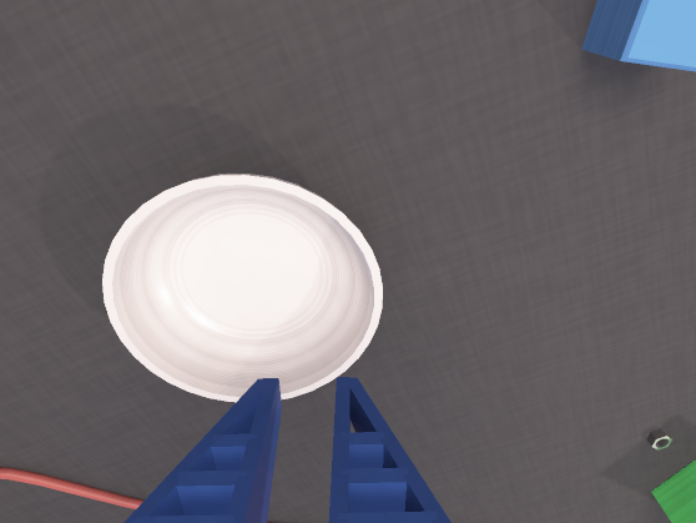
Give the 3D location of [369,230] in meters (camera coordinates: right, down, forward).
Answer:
(0.008, -0.012, 0.187)

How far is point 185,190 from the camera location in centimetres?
15.0

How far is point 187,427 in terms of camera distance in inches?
9.06

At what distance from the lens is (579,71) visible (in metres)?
0.164

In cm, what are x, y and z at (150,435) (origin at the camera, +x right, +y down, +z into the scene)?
(-9.0, 7.9, 23.1)

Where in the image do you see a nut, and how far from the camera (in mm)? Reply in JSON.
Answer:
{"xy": [659, 438], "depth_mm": 254}

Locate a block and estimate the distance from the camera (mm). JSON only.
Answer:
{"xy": [660, 19], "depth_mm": 133}

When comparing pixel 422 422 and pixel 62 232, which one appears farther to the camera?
pixel 422 422

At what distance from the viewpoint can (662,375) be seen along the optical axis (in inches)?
9.35

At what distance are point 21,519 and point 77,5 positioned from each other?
24.3cm

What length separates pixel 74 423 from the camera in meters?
0.224

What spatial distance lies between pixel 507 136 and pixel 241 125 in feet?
0.292

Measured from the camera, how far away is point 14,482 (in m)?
0.239

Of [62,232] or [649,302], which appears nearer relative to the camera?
[62,232]

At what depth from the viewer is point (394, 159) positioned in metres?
0.174

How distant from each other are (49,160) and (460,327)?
0.163 m

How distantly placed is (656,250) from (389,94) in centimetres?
12.8

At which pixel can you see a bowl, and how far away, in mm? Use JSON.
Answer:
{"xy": [242, 286], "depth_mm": 190}

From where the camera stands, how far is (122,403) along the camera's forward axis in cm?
22.0
